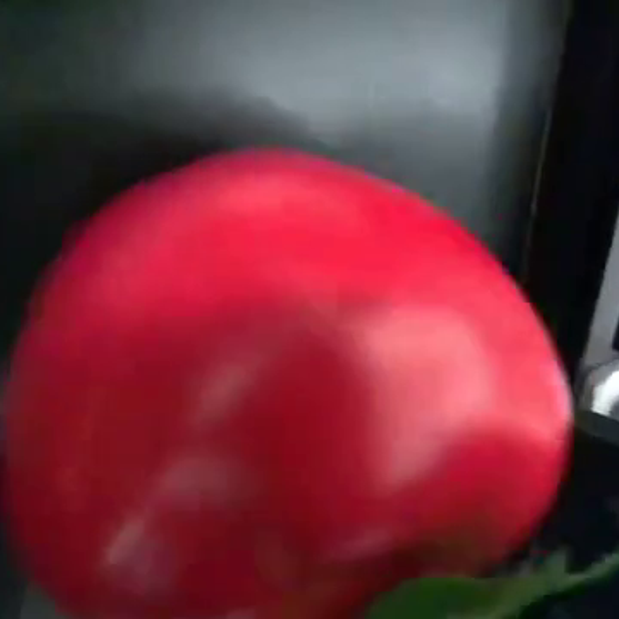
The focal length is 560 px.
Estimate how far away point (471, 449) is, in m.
0.065
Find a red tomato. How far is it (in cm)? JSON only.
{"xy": [277, 379], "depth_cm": 6.2}
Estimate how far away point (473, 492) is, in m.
0.066
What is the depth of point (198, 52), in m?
0.088
